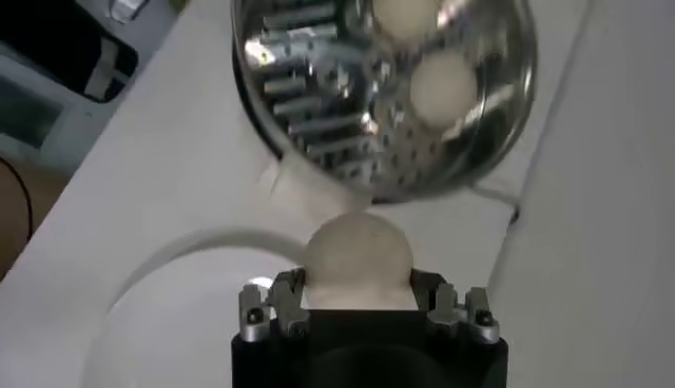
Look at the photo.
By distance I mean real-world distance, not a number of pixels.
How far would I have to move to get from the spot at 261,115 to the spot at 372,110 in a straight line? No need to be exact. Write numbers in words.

Five inches

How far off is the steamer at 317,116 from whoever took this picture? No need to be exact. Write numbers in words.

Fourteen inches

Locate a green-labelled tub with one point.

No green-labelled tub visible

